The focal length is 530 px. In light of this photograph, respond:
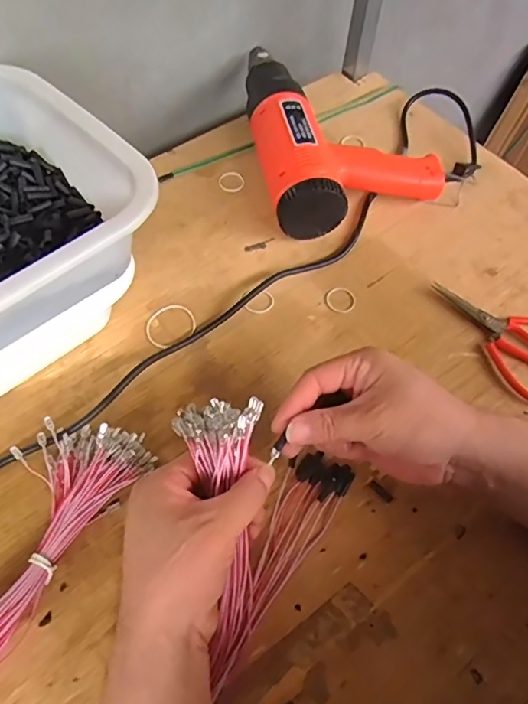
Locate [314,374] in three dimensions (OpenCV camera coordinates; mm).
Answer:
(36, 16, 378)

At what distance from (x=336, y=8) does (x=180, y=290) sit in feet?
1.58

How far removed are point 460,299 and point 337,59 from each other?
452 millimetres

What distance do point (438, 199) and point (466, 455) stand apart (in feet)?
1.11

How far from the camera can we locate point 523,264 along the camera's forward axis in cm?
54.8

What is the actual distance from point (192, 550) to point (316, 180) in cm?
35.0

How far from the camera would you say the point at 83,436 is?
1.385ft

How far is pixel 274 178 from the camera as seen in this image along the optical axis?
1.743 feet

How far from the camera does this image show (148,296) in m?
0.51

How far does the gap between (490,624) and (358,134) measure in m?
0.54

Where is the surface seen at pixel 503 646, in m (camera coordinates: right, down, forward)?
(0.169, 0.208, 0.372)

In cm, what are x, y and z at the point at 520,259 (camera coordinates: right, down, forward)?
(26.9, -9.7, 55.2)

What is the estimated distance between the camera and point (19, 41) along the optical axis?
0.51 m

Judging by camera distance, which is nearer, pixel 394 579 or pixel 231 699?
pixel 231 699

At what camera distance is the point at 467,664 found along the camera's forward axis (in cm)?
36.3

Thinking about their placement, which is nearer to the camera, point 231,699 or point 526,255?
point 231,699

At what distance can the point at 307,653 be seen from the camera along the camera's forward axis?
0.36 metres

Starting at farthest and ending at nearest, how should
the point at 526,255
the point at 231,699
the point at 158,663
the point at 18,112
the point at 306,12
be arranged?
the point at 306,12, the point at 526,255, the point at 18,112, the point at 231,699, the point at 158,663

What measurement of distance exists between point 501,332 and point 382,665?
30.5cm

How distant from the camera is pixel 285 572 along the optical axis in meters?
0.39

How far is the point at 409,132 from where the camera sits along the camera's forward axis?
658 mm

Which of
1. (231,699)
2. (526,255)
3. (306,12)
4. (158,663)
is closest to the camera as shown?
(158,663)

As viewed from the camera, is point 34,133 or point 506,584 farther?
point 34,133
